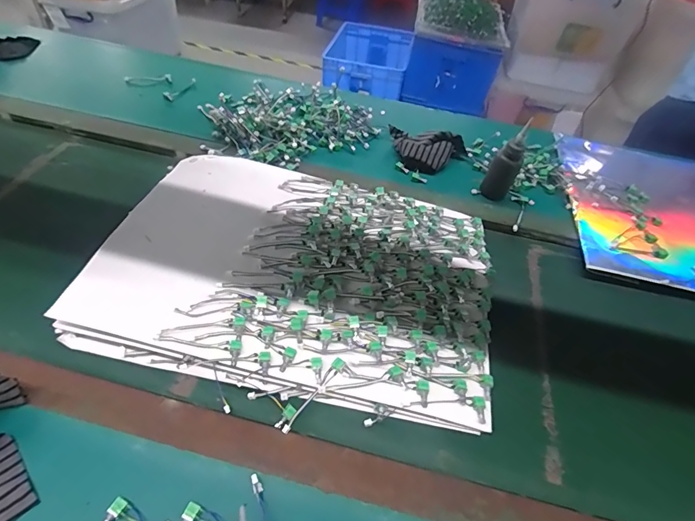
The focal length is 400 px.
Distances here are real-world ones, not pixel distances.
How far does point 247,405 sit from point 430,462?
0.208 m

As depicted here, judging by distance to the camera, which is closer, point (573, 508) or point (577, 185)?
point (573, 508)

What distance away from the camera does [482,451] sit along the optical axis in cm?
43.7

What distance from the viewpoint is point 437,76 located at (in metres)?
1.974

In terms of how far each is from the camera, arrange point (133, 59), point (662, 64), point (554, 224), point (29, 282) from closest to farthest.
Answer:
point (29, 282) → point (554, 224) → point (133, 59) → point (662, 64)

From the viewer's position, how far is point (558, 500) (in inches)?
16.17

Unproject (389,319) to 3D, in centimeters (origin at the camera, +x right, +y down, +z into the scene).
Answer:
(5.0, 7.0, 48.1)

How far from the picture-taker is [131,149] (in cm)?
72.6

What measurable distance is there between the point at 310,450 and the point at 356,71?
1.988 metres

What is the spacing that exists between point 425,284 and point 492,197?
0.943 feet

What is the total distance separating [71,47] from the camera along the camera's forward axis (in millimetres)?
990

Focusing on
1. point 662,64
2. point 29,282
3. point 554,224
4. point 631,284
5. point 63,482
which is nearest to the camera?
point 63,482

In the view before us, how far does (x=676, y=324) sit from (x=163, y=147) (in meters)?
0.867

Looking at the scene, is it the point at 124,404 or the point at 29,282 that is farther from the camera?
the point at 29,282

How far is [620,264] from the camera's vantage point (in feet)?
2.092

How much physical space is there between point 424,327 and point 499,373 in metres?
0.112

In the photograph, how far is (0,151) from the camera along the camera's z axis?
2.266ft

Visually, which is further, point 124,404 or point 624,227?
point 624,227

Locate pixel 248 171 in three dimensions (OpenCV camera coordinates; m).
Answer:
(-0.162, -0.145, 0.661)

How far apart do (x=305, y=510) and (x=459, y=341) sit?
9.74 inches

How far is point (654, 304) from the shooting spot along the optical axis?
1.946ft

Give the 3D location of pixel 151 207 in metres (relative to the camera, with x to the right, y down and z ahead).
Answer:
(-0.267, -0.073, 0.551)

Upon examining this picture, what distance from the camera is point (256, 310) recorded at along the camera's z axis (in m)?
0.470
